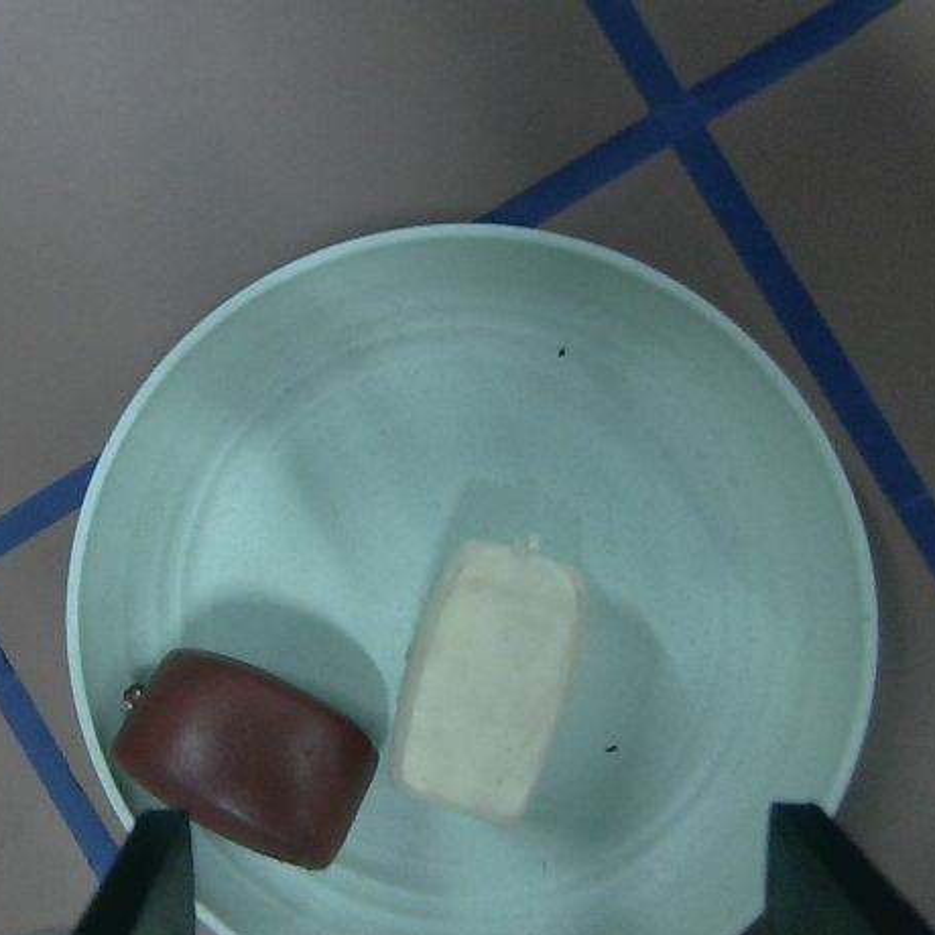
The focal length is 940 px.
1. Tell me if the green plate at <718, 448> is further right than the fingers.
yes
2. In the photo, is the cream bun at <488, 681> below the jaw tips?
no
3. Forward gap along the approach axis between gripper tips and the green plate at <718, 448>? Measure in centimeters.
about 8.5 centimeters
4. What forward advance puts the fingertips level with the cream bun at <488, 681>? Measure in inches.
about 2.1 inches
